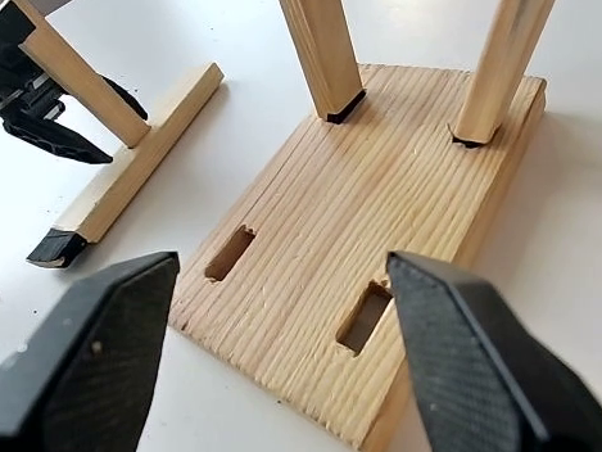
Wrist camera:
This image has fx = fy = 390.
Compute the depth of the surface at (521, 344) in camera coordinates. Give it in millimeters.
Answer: 61 millimeters
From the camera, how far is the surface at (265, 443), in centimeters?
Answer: 17.1 centimeters
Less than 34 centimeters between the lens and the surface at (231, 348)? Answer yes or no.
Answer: Yes
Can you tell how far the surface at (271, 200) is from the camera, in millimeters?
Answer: 231 millimeters
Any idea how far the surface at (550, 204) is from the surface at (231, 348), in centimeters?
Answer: 17.5 centimeters
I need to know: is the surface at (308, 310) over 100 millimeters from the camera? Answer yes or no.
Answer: Yes
